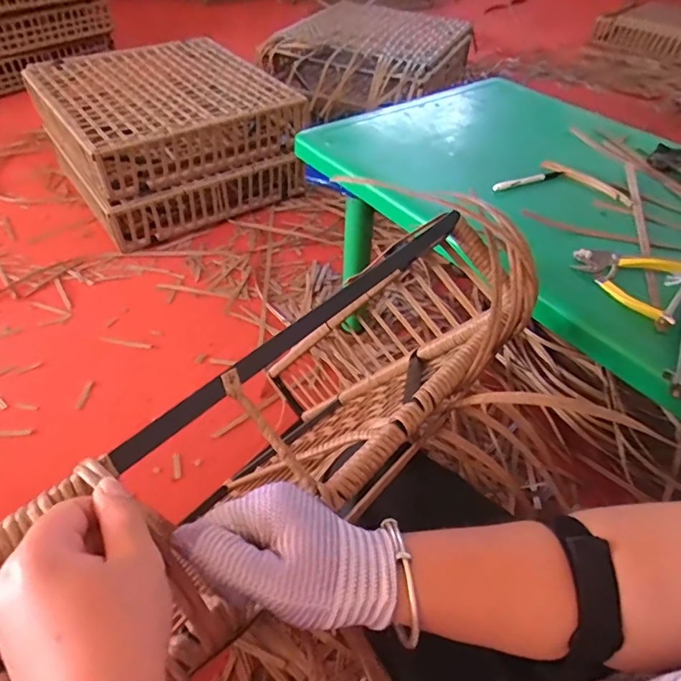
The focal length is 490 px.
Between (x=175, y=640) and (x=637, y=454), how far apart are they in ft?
2.993

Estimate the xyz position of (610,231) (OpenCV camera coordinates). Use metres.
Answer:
(0.369, -0.150, 0.674)

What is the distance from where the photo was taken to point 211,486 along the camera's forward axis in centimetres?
97.7

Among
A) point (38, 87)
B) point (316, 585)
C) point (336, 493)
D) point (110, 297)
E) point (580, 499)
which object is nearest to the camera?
point (316, 585)

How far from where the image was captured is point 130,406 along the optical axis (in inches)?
43.15

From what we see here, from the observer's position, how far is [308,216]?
5.269ft

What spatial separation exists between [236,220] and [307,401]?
2.682 feet

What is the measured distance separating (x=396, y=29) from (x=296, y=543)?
7.211 ft

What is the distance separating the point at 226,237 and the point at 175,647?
1370 mm

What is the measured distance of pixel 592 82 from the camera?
1.929m

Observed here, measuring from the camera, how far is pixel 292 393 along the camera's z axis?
1.059m

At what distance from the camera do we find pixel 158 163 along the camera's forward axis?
1367 millimetres

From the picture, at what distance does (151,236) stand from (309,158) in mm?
755

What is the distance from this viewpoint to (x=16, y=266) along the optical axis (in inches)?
56.30

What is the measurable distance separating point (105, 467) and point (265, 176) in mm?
1404

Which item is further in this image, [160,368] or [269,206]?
[269,206]

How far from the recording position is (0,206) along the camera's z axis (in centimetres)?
162.4

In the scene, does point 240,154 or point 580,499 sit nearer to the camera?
point 580,499

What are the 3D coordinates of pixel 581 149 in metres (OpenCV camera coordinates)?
(0.403, -0.319, 0.824)

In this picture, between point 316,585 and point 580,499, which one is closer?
point 316,585

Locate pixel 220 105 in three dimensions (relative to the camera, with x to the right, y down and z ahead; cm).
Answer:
(-34.7, -68.0, 142.3)

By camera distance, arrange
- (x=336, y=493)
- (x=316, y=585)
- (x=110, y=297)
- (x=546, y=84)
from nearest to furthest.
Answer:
(x=316, y=585) < (x=336, y=493) < (x=110, y=297) < (x=546, y=84)

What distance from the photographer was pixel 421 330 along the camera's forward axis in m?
1.233
